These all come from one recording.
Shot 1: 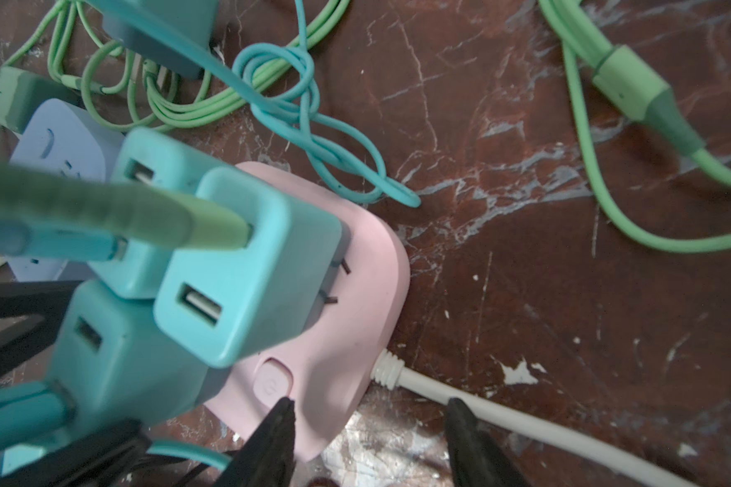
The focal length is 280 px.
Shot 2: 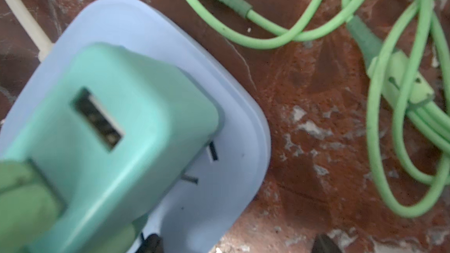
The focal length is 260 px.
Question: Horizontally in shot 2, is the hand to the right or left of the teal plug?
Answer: Right

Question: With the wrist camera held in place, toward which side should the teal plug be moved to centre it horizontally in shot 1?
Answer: Right

